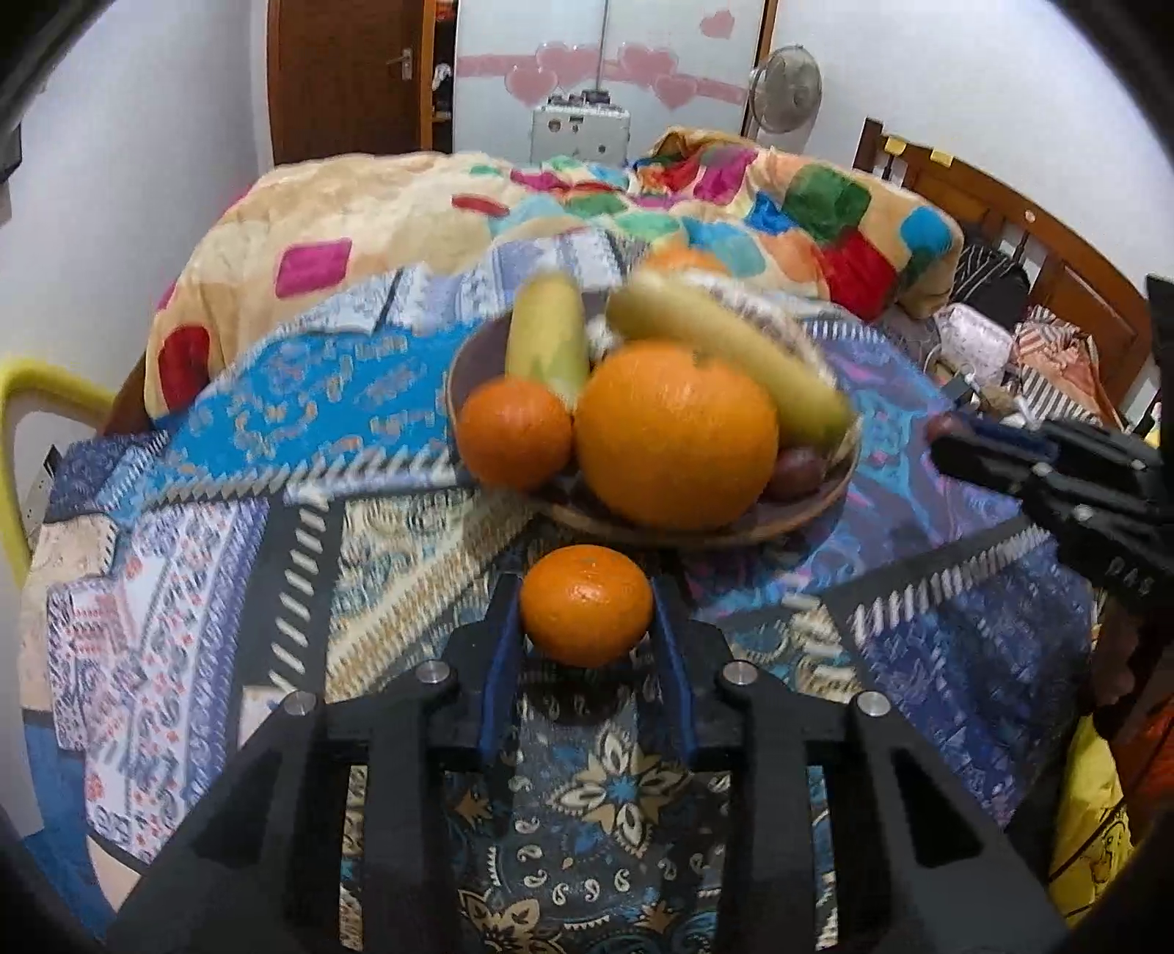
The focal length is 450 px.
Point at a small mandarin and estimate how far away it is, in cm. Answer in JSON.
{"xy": [585, 605], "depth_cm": 10.0}
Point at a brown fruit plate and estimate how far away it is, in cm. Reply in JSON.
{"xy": [734, 531], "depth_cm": 14.2}
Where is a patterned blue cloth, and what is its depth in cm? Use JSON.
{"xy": [219, 529], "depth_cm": 14.8}
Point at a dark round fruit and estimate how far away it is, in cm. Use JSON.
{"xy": [795, 472], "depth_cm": 15.5}
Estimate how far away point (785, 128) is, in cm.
129.7
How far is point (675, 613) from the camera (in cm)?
9.9
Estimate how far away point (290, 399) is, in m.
0.204
